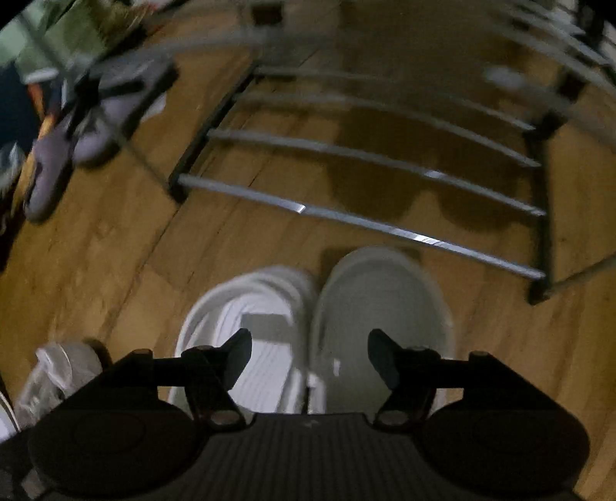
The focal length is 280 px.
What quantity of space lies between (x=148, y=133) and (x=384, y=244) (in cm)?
37.2

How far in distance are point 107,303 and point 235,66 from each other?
42.2 cm

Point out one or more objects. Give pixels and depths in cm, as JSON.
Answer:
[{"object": "metal rack", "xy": [366, 162], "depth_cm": 29.3}]

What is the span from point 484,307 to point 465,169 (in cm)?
15.5

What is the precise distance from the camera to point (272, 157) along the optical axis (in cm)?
30.7

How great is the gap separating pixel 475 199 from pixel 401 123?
12.7cm

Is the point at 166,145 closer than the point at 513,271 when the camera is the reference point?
No

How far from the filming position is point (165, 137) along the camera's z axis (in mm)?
348

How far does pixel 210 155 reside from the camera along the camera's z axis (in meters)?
0.317

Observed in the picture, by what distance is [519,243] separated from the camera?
0.243 m

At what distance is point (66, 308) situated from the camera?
281mm

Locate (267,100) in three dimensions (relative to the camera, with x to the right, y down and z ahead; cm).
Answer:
(-5.5, -21.8, 33.9)

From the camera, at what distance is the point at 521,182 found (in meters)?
0.267

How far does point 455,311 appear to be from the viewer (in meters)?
0.232

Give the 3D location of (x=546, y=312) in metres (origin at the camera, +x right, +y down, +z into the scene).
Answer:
(0.242, 0.050, 0.217)

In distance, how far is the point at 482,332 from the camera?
0.730 feet
